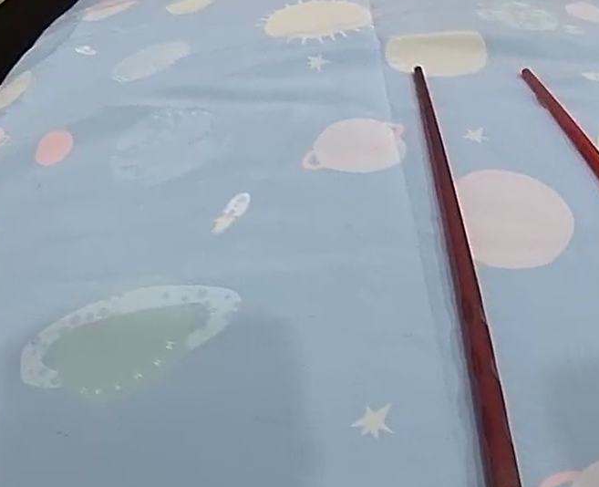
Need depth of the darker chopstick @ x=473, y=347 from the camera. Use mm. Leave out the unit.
149
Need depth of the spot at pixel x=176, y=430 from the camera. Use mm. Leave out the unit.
145
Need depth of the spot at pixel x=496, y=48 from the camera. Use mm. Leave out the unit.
274
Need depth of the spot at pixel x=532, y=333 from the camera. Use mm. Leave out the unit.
151
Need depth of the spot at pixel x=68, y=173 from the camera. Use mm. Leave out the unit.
238
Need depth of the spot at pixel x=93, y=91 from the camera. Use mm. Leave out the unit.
290
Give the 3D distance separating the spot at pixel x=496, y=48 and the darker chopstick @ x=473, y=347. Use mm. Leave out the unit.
191
